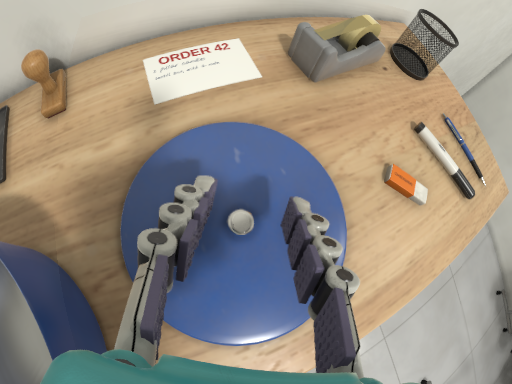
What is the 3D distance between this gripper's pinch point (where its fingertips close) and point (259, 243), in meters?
0.064

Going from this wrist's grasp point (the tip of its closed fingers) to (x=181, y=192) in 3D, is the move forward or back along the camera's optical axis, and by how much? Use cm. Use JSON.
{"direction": "back", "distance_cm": 2.1}

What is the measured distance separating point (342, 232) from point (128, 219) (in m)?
0.186

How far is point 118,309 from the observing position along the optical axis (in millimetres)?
184

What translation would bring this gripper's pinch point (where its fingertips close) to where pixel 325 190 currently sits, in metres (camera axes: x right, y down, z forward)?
(0.068, -0.016, 0.084)

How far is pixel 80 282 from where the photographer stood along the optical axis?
184 millimetres

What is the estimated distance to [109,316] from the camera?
0.180 m

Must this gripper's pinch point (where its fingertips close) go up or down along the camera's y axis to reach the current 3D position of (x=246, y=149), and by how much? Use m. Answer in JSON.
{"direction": "up", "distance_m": 0.053}

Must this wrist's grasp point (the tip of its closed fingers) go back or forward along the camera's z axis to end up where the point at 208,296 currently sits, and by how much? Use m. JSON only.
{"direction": "forward", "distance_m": 0.038}

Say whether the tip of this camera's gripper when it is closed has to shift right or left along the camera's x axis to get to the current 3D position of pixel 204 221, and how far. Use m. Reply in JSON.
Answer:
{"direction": "left", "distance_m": 0.024}

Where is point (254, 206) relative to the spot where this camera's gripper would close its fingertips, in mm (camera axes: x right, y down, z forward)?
(2, -2, 66)

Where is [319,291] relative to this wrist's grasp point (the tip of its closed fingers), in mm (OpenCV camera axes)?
(30, 27, -50)

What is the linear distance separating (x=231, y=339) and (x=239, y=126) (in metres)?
0.187

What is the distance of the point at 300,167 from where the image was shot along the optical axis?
23.5 centimetres

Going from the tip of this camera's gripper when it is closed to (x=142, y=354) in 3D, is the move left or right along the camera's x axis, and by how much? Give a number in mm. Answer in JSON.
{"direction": "left", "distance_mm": 26}

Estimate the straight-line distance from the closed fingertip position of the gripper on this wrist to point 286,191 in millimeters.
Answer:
83

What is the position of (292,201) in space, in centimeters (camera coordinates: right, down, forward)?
(2.2, 0.6, 15.8)

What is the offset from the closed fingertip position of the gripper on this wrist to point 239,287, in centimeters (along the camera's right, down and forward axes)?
(-0.9, 6.1, 4.4)

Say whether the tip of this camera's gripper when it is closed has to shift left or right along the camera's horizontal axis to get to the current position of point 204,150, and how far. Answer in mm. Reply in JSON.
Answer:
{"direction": "left", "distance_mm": 42}

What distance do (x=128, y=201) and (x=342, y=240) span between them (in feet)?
0.622
